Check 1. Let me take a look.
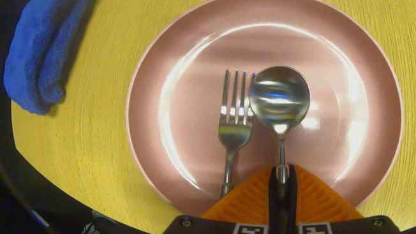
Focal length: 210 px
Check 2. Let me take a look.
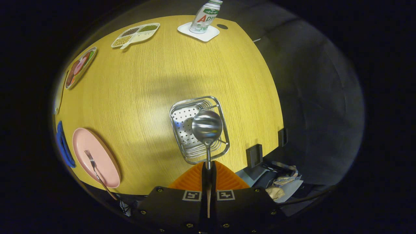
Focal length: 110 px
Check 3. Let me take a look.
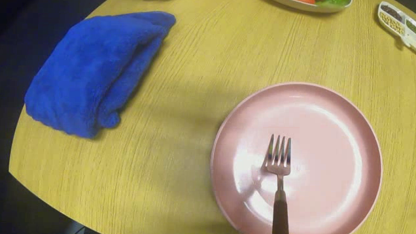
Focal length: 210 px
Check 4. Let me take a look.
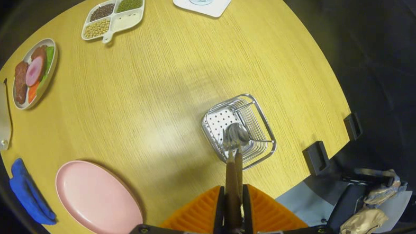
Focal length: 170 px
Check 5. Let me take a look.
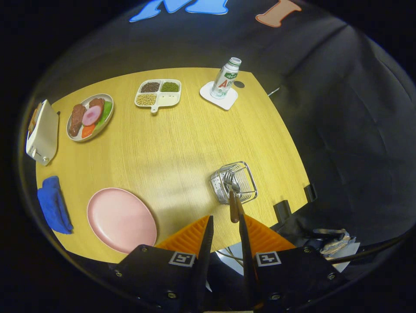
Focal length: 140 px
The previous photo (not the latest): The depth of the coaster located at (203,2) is 363 mm.
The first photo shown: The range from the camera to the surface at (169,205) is 182 mm.
